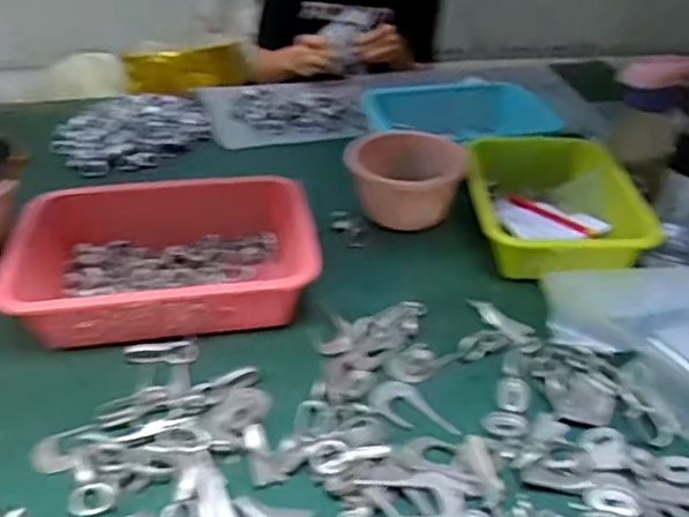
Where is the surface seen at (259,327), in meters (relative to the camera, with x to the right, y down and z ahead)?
(-0.088, 0.071, 0.712)

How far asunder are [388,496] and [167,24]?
1.897 m

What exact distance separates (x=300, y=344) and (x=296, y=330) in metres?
0.020

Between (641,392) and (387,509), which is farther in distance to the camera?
(641,392)

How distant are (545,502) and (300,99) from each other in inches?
33.92

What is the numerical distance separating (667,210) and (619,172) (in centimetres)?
7.5

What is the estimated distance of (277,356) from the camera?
0.686 m

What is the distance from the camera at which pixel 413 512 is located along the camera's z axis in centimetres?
53.1

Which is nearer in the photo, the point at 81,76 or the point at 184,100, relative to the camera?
the point at 184,100

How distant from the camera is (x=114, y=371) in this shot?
701 mm

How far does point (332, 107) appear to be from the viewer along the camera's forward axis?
1.183 m

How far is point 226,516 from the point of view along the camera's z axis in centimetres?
52.8

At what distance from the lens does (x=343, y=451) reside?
547mm

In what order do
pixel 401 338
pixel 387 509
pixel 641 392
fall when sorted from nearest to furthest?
pixel 387 509
pixel 641 392
pixel 401 338

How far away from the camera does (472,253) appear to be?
87.7cm

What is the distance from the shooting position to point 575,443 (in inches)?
23.04

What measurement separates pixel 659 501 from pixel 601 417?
0.290ft

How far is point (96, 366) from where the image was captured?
2.312 ft

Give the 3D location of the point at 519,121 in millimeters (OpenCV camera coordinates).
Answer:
(315, -245, 1215)

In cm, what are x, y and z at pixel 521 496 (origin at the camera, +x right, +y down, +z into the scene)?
(14.1, 19.0, 54.0)

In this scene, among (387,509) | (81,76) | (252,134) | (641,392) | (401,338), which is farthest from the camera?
(81,76)

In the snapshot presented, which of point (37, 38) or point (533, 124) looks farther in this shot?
point (37, 38)

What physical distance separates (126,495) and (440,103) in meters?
0.940
